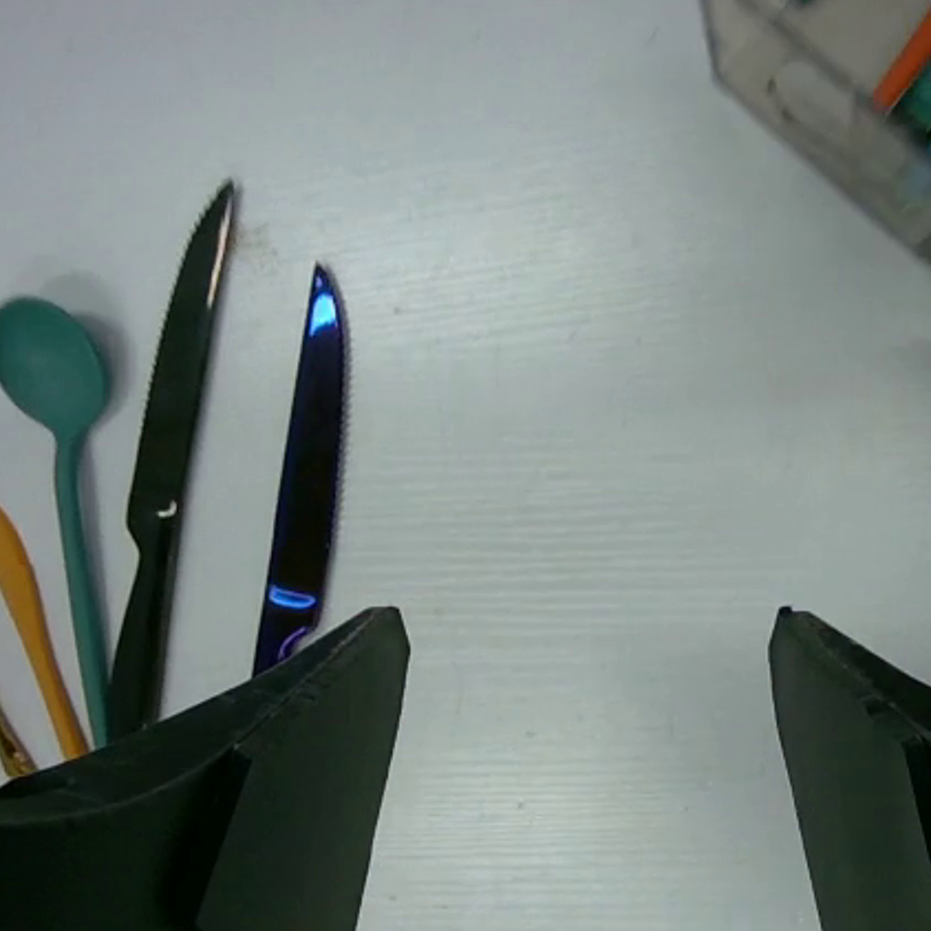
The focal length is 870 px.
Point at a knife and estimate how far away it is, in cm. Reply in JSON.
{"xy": [305, 521], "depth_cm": 27.8}
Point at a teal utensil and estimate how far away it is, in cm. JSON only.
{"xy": [49, 367], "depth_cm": 27.6}
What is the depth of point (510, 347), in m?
0.26
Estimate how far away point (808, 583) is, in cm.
25.3
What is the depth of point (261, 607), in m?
0.29
